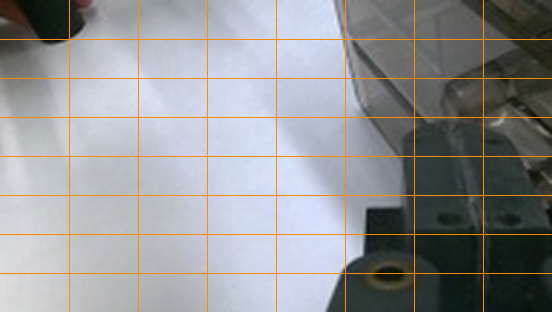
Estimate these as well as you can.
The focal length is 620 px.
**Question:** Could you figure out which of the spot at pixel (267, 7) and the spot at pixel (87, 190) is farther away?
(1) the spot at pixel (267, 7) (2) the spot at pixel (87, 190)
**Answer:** (1)

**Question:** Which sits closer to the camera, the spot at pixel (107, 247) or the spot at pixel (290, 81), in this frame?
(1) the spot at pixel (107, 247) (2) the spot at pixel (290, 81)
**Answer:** (1)

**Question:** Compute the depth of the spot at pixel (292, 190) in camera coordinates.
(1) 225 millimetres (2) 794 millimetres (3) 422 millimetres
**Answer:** (1)

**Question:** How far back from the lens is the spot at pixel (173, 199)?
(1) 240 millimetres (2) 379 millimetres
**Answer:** (1)

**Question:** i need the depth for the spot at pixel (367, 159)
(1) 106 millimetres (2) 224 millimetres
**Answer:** (2)

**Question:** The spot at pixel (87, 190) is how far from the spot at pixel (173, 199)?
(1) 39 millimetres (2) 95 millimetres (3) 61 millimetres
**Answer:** (1)

